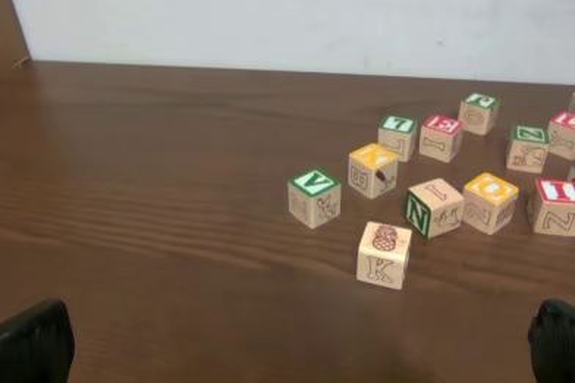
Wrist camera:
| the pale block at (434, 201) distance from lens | 13.4 inches |
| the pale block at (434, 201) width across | 1.7 inches |
